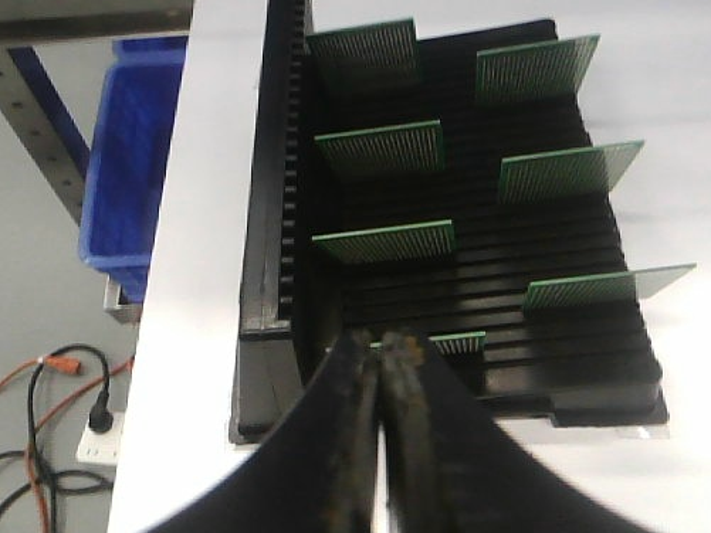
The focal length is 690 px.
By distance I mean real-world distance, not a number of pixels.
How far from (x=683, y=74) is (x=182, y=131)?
336 mm

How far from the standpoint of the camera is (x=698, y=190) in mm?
404

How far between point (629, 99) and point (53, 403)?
1.063 m

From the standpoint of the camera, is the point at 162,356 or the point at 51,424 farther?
the point at 51,424

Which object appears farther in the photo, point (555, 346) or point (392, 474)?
point (555, 346)

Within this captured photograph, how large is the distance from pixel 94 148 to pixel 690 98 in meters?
0.734

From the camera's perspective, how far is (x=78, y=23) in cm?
59.5

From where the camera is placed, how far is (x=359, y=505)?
8.3 cm

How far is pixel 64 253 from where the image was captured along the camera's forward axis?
136.5cm

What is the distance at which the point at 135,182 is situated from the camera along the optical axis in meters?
1.025

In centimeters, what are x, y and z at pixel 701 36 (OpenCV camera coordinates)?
(24.2, -16.1, 47.4)

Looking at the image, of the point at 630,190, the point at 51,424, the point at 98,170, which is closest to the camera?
the point at 630,190

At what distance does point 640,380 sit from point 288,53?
23.1 centimetres

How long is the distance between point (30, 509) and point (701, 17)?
1110 millimetres

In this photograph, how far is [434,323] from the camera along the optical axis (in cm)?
34.3

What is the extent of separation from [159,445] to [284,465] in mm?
289

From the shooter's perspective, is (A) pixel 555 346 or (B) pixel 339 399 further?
(A) pixel 555 346

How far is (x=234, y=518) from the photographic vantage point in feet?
0.214

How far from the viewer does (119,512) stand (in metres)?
0.331

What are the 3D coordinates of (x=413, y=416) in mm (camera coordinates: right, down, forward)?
(8, 20, 93)

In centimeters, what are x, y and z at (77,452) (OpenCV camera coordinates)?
(-43.4, 29.0, 113.4)

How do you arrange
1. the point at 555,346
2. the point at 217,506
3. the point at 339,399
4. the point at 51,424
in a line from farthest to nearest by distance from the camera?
the point at 51,424 > the point at 555,346 > the point at 339,399 > the point at 217,506

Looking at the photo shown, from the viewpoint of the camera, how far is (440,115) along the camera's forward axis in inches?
16.15
